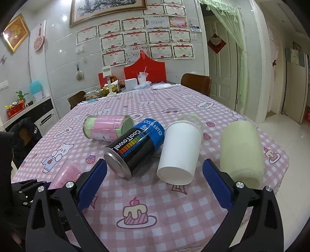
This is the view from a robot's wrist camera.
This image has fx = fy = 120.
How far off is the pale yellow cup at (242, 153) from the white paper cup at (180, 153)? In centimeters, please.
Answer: ~8.5 cm
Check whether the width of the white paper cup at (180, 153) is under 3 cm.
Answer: no
